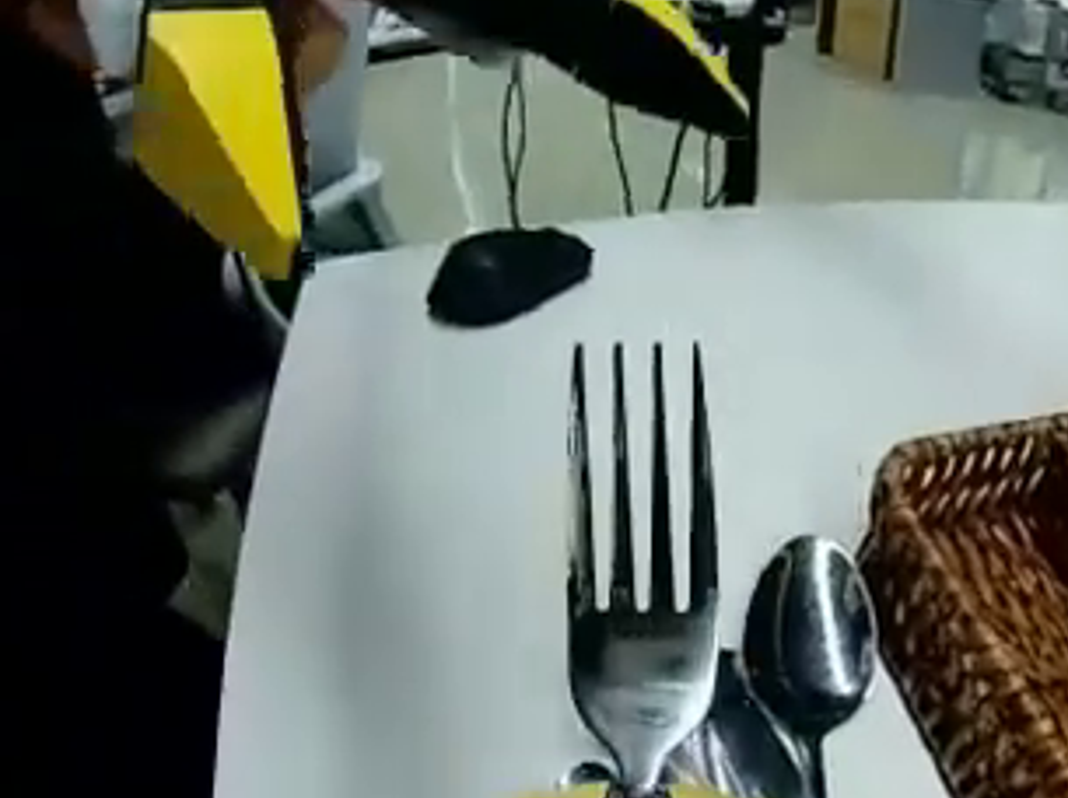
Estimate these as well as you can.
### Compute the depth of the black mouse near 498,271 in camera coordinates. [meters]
The depth of the black mouse near 498,271 is 0.395m.

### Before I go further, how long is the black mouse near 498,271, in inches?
Judging from the image, the black mouse near 498,271 is about 3.4in long.

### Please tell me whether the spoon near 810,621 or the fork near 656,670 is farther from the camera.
Out of the spoon near 810,621 and the fork near 656,670, the one further from the camera is the spoon.

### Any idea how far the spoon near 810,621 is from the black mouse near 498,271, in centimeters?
Between the spoon near 810,621 and the black mouse near 498,271, the distance is 26.6cm.

